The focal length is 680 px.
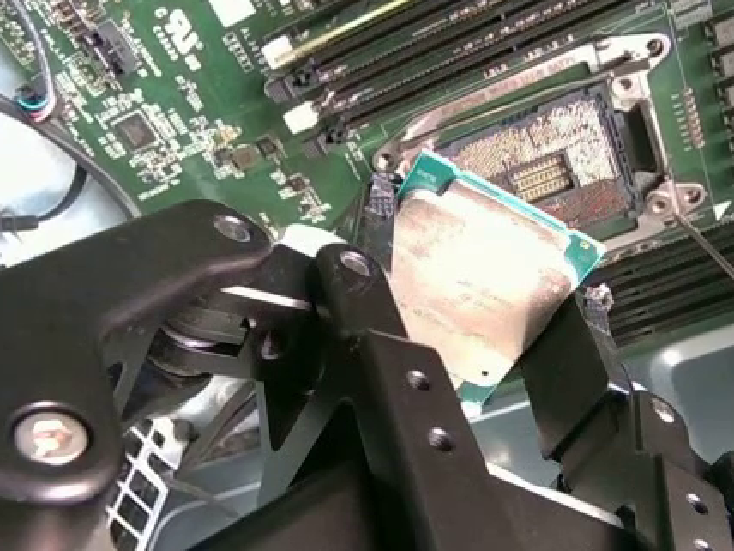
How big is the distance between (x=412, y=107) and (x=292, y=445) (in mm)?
146

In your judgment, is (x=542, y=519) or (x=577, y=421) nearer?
(x=542, y=519)

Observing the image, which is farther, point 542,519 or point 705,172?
point 705,172

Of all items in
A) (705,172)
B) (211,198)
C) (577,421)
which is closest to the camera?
(577,421)

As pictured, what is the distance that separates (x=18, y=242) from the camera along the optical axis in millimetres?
280

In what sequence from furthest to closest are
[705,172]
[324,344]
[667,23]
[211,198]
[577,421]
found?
[211,198], [705,172], [667,23], [577,421], [324,344]

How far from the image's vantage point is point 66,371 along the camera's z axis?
0.073m

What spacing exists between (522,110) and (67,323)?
176mm

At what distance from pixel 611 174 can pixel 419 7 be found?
0.280 feet

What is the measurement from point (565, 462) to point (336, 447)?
0.184 ft

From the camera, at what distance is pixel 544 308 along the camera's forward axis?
0.148 m

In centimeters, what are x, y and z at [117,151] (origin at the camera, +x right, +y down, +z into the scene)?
(-8.6, -4.3, 24.7)

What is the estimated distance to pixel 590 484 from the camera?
114 millimetres

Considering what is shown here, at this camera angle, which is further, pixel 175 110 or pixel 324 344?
pixel 175 110

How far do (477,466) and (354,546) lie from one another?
0.058ft

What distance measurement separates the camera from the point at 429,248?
0.146 metres

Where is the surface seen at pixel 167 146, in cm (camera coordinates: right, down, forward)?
(-6.9, -4.4, 24.3)

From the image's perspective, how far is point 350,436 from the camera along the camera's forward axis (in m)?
0.093

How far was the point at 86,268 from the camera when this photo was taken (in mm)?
88

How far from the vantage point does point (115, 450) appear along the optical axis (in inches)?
2.66

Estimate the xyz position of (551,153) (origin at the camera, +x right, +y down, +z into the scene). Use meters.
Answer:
(0.063, -0.041, 0.228)

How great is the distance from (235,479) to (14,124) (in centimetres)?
18.3

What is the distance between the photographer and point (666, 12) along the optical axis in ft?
0.665
